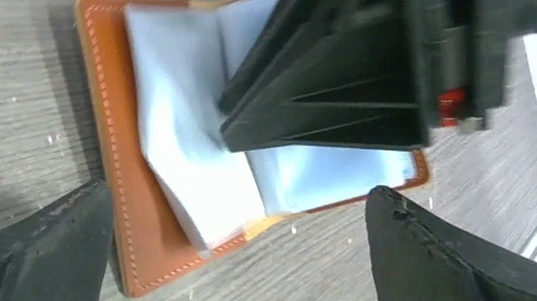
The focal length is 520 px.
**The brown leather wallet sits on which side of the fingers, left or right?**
Left

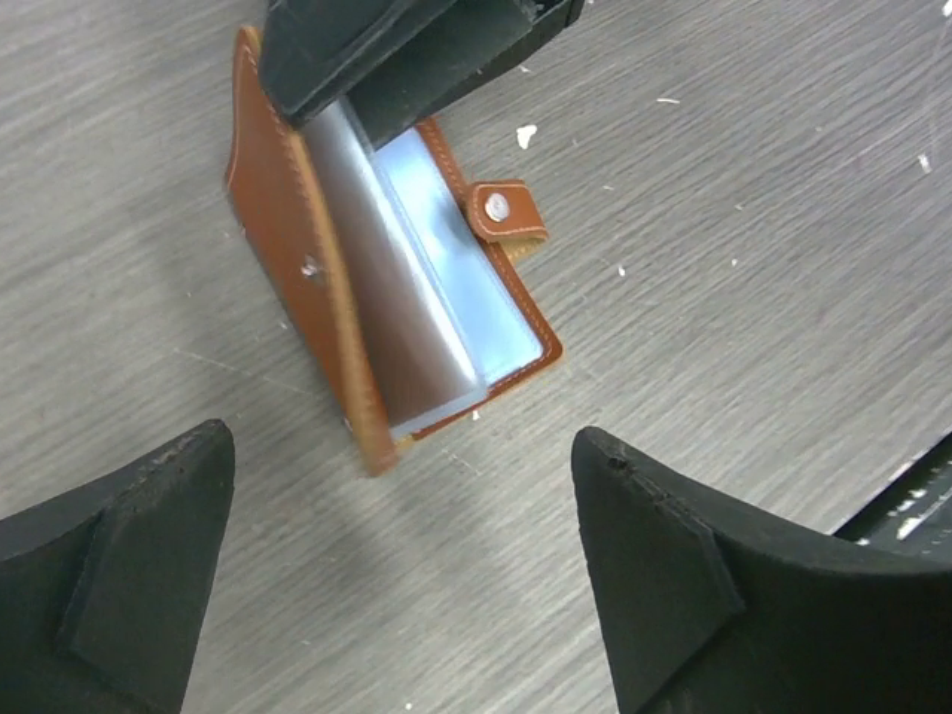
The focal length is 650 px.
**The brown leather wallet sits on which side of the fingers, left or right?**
Left

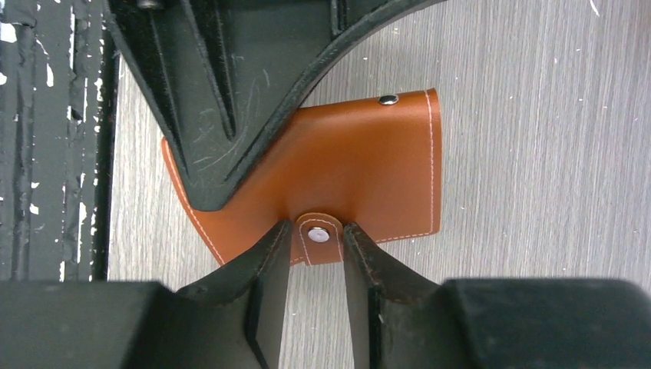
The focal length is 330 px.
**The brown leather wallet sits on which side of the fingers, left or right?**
Right

